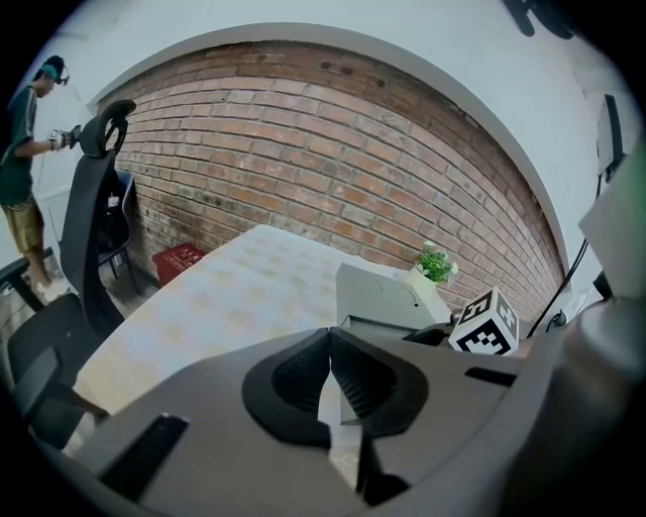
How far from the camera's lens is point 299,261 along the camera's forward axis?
1.418 ft

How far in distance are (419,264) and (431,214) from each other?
0.198 metres

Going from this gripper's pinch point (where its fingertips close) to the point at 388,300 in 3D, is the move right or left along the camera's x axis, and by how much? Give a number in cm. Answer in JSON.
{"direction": "right", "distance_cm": 13.5}

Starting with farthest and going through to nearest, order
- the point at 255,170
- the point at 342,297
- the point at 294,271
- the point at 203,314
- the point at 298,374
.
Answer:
1. the point at 255,170
2. the point at 294,271
3. the point at 342,297
4. the point at 203,314
5. the point at 298,374

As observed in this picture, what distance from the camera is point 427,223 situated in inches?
20.50

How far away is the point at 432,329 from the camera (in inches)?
9.31

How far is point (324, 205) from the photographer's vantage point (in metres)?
0.519

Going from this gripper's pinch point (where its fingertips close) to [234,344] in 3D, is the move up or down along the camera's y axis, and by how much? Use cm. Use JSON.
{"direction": "down", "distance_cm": 6.9}

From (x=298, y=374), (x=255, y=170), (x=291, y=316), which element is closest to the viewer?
(x=298, y=374)

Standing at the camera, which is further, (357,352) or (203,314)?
(203,314)

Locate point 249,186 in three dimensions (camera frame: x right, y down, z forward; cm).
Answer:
(-28.0, -26.2, 49.8)

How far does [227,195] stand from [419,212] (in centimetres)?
73.6

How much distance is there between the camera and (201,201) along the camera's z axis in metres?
0.522

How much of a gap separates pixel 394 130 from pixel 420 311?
21.92 inches

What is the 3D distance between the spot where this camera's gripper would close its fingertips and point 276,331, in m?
0.157

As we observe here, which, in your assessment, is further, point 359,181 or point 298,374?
point 359,181

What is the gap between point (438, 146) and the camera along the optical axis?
1.302 ft

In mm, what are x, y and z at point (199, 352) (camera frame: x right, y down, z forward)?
(-165, 125, 145)

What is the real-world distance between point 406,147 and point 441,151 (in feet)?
0.471

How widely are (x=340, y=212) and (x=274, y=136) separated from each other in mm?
354

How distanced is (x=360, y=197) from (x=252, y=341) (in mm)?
505

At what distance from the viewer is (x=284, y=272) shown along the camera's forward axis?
364 mm

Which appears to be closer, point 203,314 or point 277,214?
point 203,314

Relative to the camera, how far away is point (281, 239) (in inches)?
19.93

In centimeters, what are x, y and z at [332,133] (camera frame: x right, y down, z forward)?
(2.2, -40.1, 41.5)

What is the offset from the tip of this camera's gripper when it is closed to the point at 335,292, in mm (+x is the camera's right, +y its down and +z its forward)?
(16, 32, 257)

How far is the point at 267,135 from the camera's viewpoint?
0.422 metres
